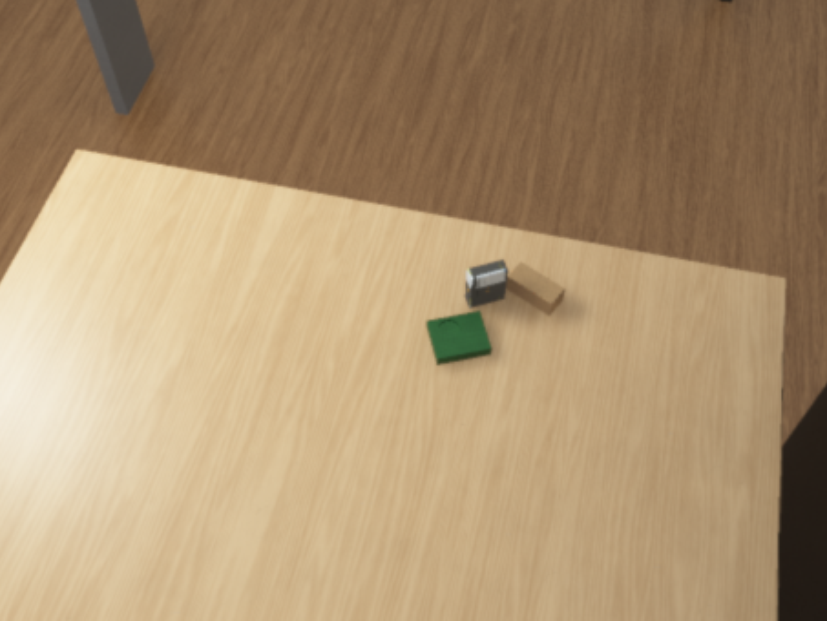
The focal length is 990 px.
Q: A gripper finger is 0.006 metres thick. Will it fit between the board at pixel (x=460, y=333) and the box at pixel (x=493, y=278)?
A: yes
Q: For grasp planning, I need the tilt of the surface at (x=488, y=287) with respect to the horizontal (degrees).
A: 90
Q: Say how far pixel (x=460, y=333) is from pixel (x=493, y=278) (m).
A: 0.076
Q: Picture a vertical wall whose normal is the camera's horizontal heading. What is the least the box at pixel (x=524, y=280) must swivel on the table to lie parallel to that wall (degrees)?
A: 38
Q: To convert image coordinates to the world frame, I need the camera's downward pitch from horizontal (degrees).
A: 57
